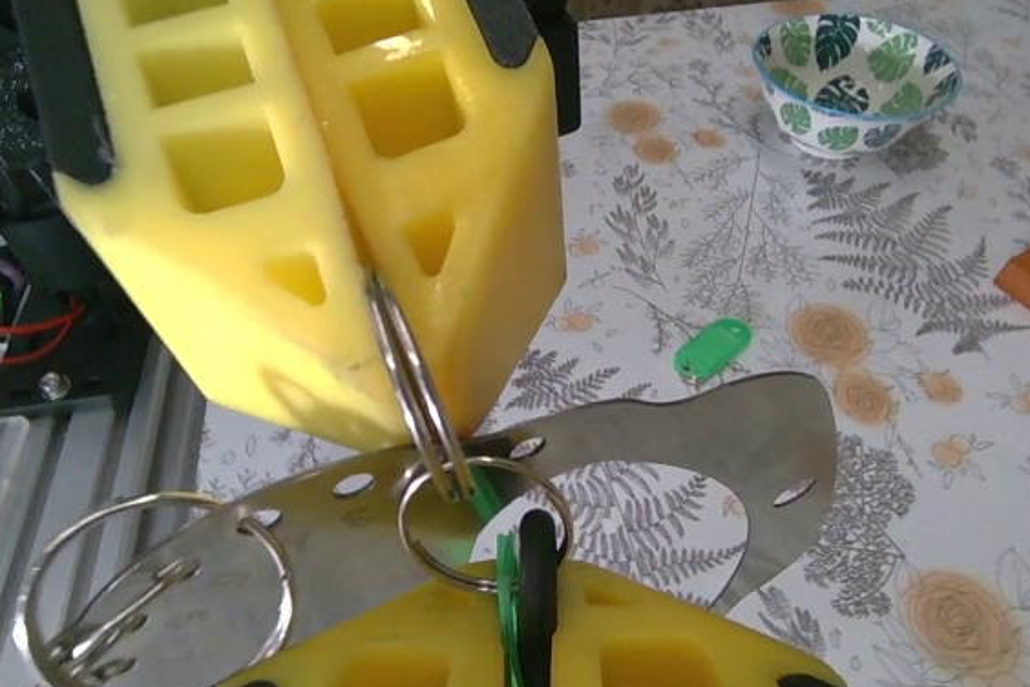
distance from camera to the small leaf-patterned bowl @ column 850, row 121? Looks like 16.1 in.
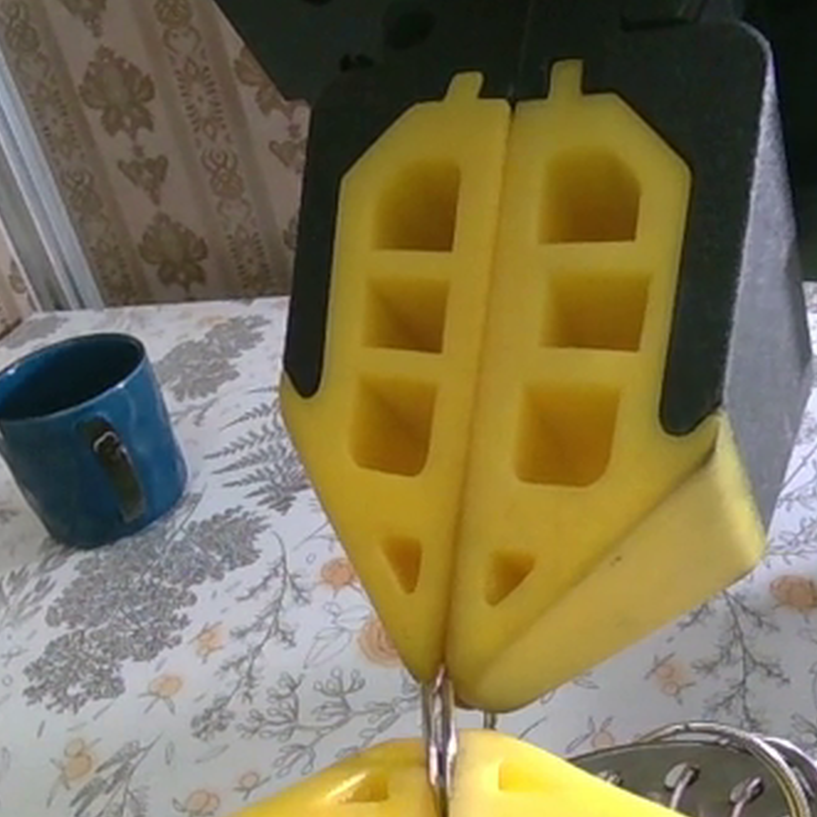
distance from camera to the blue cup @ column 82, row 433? Looks like 18.3 in.
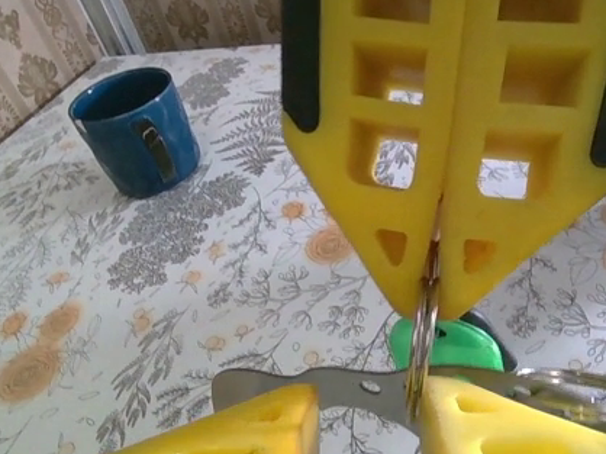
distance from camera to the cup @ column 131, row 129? Looks like 17.7 in.
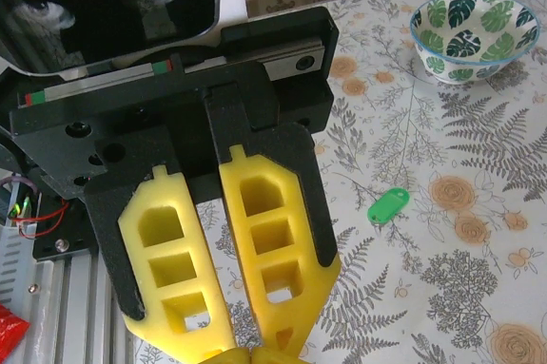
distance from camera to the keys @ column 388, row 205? Looks like 14.0 in.
